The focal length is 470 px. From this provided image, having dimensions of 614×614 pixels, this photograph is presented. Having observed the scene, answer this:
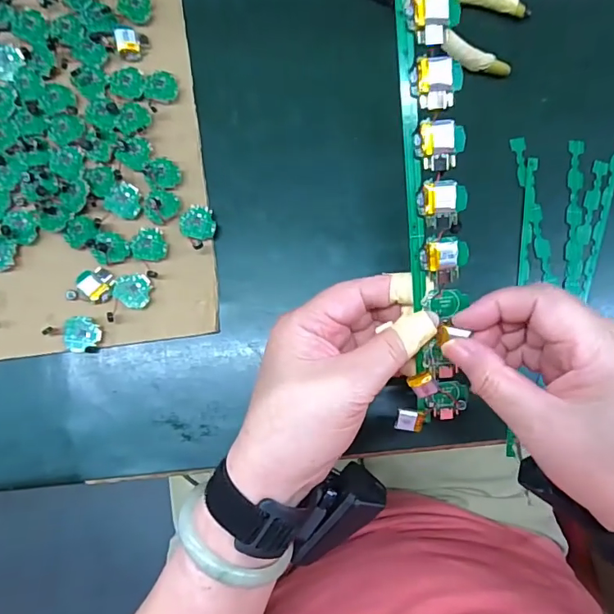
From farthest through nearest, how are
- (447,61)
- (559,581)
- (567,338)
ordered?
(559,581)
(447,61)
(567,338)

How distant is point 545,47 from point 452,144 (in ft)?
0.725

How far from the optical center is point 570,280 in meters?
0.334

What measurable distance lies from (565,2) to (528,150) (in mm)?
130

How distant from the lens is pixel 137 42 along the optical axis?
0.380 m

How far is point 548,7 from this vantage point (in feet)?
1.230

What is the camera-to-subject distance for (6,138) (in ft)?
1.220

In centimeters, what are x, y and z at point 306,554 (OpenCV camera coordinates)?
(0.1, 15.4, 27.6)

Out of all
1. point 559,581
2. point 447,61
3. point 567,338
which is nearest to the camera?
point 567,338

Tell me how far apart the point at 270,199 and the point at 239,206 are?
0.077 ft

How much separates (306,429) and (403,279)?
97mm

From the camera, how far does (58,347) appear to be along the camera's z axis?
355 mm

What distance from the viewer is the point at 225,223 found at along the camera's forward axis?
14.20 inches

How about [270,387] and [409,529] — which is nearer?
[270,387]

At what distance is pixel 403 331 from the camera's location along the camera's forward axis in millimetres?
246

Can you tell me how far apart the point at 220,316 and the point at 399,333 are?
153 millimetres

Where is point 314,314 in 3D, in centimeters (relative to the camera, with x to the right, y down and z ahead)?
(0.6, 0.6, 24.8)

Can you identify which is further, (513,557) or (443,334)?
(513,557)

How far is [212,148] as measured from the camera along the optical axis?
1.219 ft

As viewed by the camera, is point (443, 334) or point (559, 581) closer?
point (443, 334)

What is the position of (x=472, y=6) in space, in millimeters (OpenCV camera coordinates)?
(131, -228, 373)

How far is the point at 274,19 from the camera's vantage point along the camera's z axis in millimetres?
389
